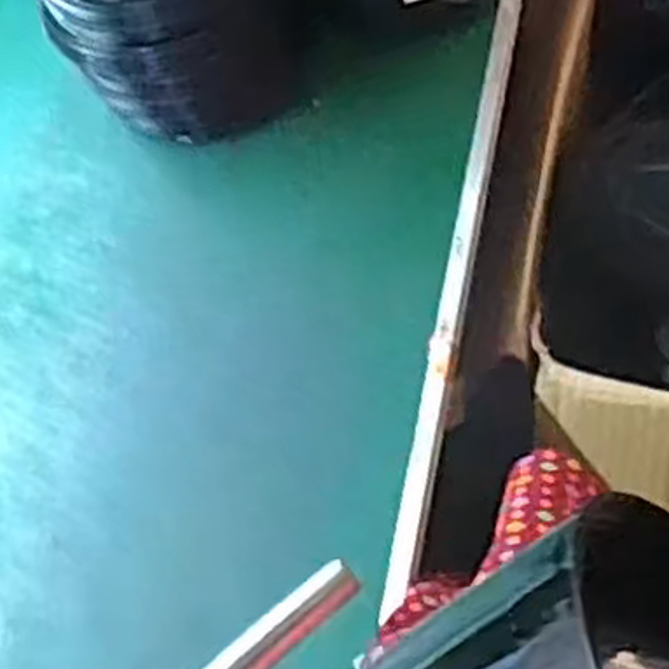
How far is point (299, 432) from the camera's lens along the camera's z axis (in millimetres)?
587

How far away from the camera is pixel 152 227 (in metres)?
0.654

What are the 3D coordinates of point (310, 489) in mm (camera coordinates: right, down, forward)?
(-11, 73, 572)

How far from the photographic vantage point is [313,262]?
0.624m

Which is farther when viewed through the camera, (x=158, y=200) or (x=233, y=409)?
(x=158, y=200)

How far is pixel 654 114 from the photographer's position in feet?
2.216

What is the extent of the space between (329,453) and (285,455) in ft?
0.071

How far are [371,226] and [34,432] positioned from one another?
199mm

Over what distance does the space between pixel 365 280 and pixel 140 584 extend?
182 millimetres

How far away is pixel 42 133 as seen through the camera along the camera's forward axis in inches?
26.99

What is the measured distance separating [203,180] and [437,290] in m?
0.154

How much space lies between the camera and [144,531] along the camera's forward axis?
0.583 meters

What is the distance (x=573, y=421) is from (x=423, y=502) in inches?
3.93

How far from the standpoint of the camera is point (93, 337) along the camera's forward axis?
2.065 feet

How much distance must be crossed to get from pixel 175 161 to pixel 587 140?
0.789 feet

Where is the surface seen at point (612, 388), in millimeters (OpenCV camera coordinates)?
(142, 28, 597)

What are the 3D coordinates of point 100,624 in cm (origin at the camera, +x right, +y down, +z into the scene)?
(-10.7, 13.2, 57.1)

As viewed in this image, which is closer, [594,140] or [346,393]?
[346,393]

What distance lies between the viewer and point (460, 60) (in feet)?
2.114

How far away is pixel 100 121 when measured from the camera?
682 mm
